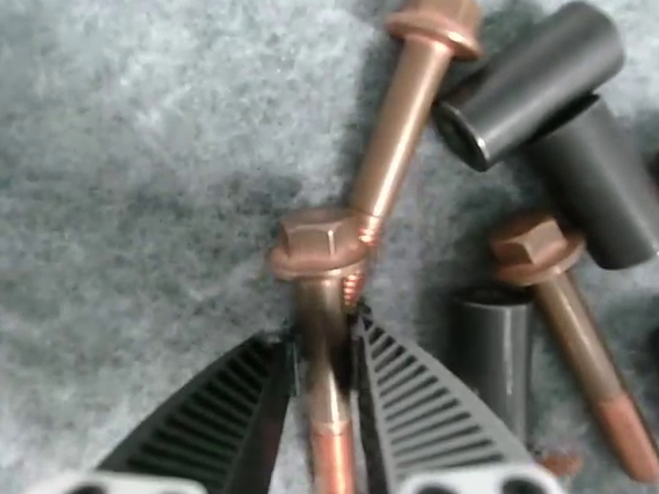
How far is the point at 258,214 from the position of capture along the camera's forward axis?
0.12 m

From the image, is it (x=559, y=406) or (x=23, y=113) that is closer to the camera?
(x=23, y=113)

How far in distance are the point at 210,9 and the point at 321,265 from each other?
5.8 cm

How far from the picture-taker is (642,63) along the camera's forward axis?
0.12 m

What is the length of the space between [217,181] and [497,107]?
5.9 centimetres

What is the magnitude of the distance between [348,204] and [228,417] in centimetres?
5.0

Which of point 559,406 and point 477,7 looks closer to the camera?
point 477,7

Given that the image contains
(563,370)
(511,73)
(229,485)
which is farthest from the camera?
(563,370)

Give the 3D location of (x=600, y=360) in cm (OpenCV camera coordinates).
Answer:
(6.0, 2.5, 11.7)

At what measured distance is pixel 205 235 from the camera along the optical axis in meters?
0.11

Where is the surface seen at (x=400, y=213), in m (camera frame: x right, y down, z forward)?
(0.016, -0.008, 0.118)

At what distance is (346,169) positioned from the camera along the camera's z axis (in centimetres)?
11.5

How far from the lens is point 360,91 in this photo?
0.372ft

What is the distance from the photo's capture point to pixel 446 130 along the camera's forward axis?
0.11m

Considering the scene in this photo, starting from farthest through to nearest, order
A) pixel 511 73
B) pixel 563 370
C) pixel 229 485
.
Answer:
pixel 563 370 > pixel 511 73 > pixel 229 485

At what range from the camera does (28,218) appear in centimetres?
11.0

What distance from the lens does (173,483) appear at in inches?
2.93

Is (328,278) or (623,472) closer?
(328,278)

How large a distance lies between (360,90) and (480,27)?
0.094ft

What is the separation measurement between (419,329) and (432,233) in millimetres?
23

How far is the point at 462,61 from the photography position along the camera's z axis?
11.2 cm

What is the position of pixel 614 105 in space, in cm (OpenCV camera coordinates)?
(6.3, -3.1, 11.8)
